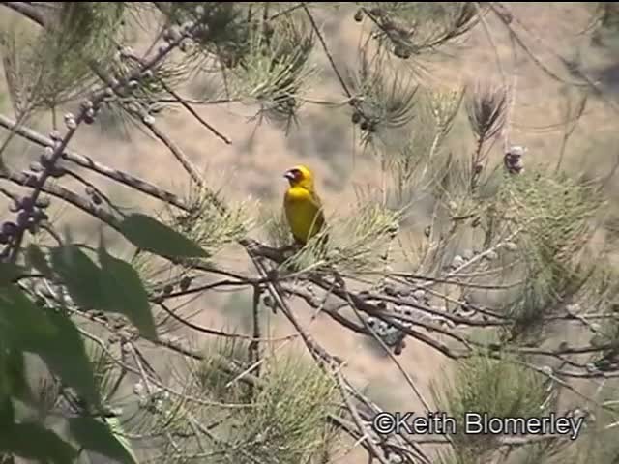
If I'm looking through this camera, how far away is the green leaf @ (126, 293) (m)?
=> 1.60
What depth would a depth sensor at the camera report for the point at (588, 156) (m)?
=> 1.87
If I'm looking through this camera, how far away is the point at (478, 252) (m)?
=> 2.12
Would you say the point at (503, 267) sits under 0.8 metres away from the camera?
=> No
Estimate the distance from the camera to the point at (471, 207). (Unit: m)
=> 2.15
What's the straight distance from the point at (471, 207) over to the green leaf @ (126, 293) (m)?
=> 0.66
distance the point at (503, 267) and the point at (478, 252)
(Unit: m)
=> 0.06
